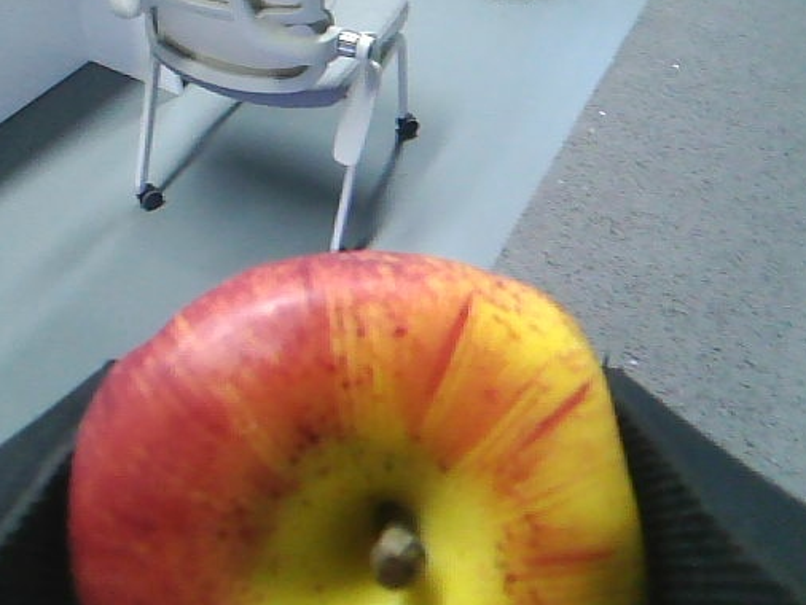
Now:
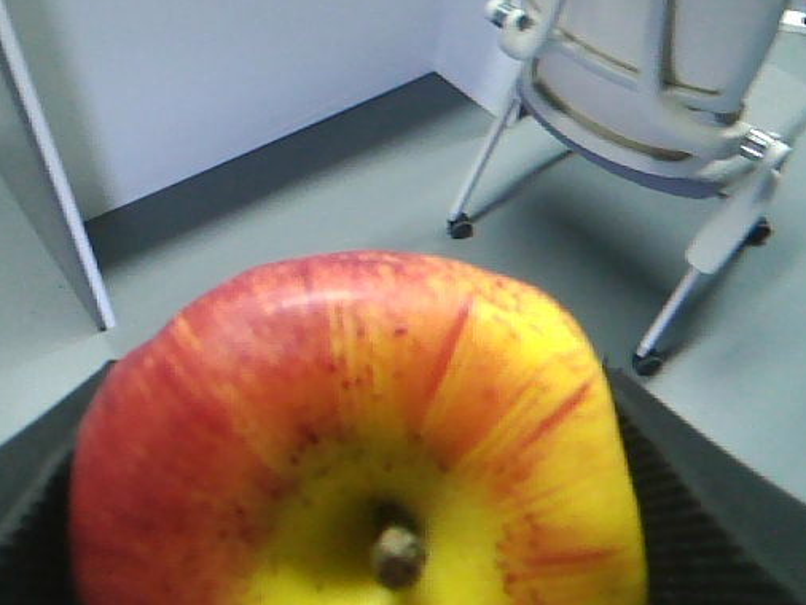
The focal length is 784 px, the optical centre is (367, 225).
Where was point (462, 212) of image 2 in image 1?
[147, 183]
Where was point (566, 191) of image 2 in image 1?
[243, 138]
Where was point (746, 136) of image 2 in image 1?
[338, 37]
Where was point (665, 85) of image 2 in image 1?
[256, 9]
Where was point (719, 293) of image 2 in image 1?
[388, 187]
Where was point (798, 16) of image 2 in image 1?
out of view
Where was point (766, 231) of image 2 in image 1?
[415, 124]
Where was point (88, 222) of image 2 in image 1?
out of view
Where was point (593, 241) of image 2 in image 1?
[277, 174]
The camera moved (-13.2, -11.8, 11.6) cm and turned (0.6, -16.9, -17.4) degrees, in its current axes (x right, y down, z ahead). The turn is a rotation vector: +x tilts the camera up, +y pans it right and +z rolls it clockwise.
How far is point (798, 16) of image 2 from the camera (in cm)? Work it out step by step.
In image 1: out of view, so can't triangulate
Depth: about 245.8 cm
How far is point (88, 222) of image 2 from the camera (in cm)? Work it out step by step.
In image 1: out of view, so can't triangulate
Depth: about 182.2 cm
